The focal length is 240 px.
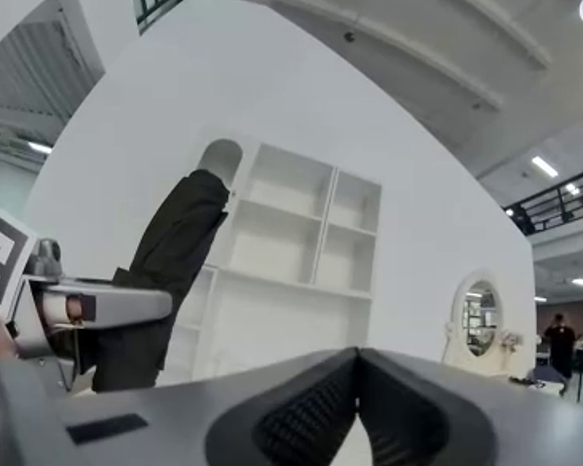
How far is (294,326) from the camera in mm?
1200

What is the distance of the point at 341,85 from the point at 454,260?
5.202ft

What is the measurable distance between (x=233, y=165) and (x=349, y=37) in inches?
165.46

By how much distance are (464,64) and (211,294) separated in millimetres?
5783

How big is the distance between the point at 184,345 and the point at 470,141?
6.45 meters

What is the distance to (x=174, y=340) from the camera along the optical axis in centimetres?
101.4

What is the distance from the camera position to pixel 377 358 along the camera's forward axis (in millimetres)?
92

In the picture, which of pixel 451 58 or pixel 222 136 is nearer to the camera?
pixel 222 136

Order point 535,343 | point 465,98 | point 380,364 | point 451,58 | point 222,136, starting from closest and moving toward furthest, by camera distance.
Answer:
point 380,364
point 222,136
point 535,343
point 451,58
point 465,98

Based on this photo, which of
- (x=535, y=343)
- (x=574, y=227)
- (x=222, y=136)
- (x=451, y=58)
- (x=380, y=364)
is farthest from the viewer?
(x=451, y=58)

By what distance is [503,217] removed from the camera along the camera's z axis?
1641 mm

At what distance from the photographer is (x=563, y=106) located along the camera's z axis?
93.35 inches

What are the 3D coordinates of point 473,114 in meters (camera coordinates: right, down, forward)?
(3.869, -2.729, 3.946)

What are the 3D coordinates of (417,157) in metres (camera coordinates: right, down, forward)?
(0.934, -0.591, 1.597)

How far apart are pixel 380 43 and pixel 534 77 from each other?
133.19 inches

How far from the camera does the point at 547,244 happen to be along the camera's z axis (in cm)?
261.4

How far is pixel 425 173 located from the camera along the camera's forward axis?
61.91 inches

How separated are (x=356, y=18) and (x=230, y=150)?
4456mm

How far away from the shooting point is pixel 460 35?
2.97 meters

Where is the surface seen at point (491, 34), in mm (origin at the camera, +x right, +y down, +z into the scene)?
(3407, -3836, 2631)

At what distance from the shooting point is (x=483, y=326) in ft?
4.42

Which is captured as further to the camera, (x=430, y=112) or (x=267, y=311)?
(x=430, y=112)

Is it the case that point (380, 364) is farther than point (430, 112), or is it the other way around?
point (430, 112)
